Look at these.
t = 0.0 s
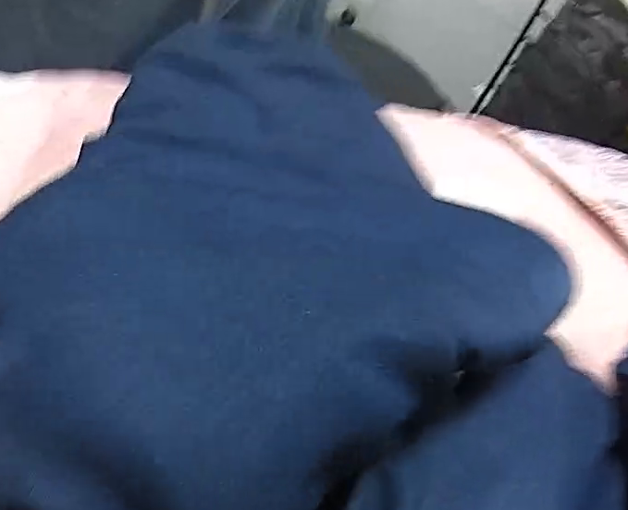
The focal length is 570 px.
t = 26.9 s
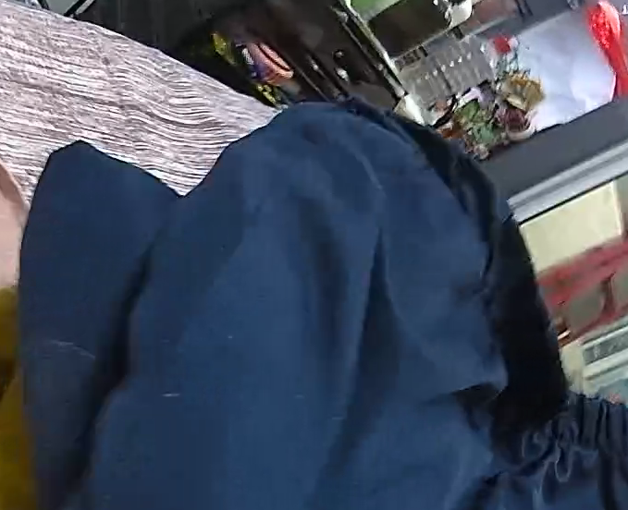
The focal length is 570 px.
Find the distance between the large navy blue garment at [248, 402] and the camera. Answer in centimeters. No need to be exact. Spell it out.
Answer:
nine centimetres
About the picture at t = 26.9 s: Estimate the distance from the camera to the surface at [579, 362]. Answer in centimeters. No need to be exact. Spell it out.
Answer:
two hundred seventy-two centimetres
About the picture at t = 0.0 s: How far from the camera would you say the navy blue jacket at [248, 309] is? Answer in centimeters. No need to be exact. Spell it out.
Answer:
thirteen centimetres
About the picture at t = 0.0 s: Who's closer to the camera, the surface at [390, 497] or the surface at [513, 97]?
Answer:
the surface at [390, 497]
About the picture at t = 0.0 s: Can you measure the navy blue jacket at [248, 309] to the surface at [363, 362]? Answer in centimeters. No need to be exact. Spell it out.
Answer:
three centimetres
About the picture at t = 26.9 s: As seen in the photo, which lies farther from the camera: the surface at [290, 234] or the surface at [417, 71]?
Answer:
the surface at [417, 71]
